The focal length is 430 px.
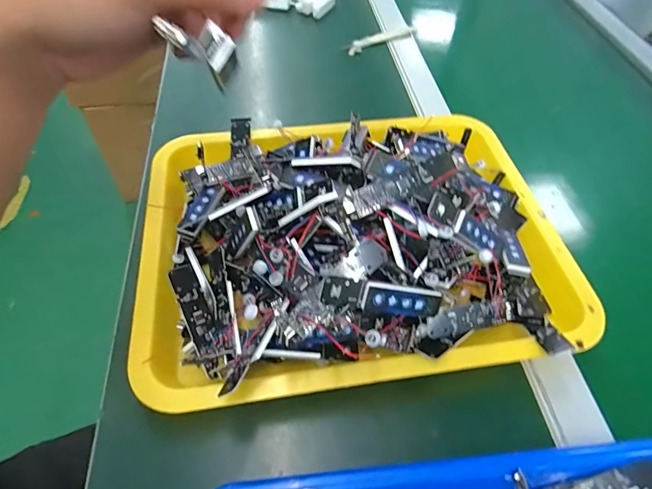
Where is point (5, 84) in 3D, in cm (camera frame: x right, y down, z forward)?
(-15.9, -8.0, 21.3)

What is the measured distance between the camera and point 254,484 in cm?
23.9

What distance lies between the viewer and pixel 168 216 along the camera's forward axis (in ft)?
1.136

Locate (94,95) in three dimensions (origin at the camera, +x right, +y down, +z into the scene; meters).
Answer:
(-0.588, -0.380, 1.088)

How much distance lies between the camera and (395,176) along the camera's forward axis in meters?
0.297

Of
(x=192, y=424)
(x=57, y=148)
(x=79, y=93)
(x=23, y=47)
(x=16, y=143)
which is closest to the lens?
(x=23, y=47)

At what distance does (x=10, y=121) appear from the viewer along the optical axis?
0.231m

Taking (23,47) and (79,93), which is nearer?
(23,47)

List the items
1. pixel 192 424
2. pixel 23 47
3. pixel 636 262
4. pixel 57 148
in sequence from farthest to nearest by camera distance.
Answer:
pixel 57 148 → pixel 636 262 → pixel 192 424 → pixel 23 47

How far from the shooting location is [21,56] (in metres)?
0.204

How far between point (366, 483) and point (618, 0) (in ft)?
4.117

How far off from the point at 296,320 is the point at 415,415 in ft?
0.476

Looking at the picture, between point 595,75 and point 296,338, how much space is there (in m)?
0.691

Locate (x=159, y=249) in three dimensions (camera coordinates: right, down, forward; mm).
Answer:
(-130, 4, 335)

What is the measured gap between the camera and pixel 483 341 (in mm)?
292

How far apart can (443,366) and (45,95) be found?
0.921 ft

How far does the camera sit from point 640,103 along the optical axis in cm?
61.0

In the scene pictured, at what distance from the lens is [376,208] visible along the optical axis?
294mm

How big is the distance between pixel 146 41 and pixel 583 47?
2.415 ft

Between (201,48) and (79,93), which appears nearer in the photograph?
(201,48)

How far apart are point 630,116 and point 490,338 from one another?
1.728 ft

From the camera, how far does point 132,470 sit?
27.1 cm

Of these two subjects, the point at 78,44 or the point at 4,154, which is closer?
the point at 78,44
